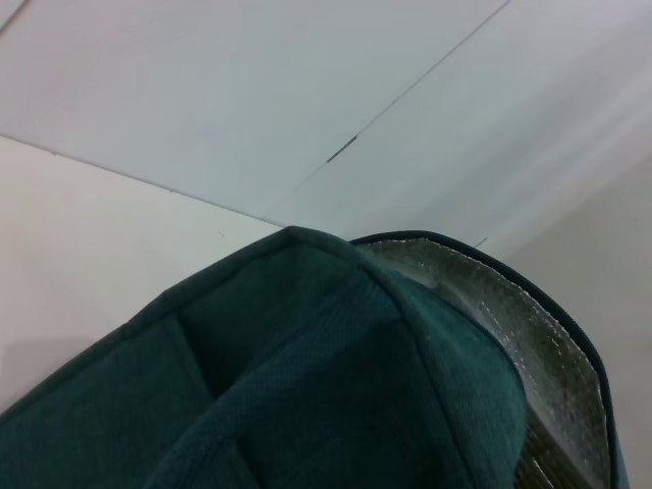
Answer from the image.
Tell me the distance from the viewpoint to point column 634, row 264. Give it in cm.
approx. 161.0 cm

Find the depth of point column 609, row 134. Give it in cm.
approx. 119.5 cm

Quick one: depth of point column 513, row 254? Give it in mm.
approx. 1685 mm

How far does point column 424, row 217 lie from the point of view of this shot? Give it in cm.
approx. 101.5 cm

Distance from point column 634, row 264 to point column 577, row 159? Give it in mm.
approx. 540 mm

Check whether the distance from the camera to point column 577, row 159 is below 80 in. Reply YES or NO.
YES

